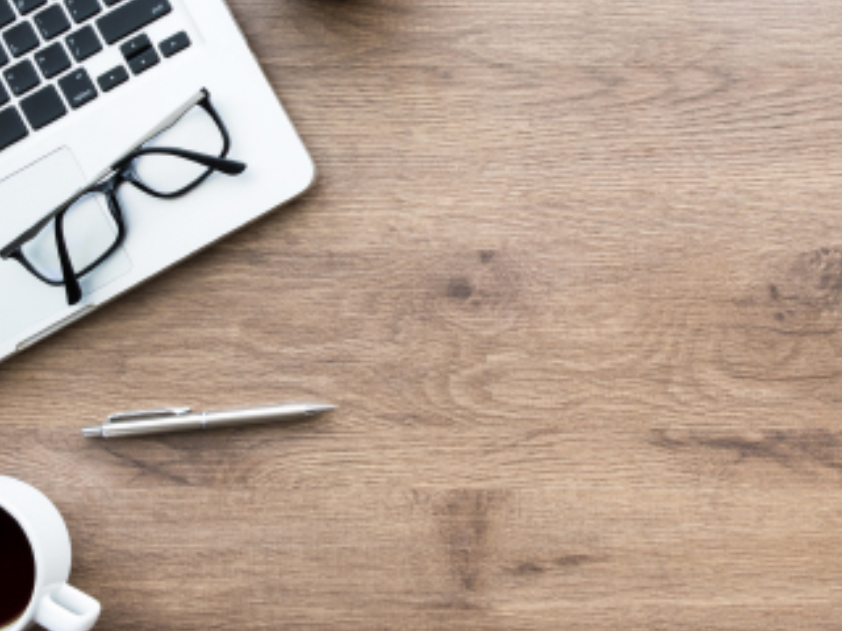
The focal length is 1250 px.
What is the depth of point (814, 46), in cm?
68.2
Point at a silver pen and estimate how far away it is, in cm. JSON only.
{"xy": [196, 419], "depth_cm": 67.1}
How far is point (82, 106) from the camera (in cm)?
66.2
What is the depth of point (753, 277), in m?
0.678
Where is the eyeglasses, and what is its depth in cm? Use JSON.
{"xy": [101, 195], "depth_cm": 66.2}
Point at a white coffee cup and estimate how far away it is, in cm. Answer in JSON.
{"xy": [46, 556], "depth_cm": 63.2}
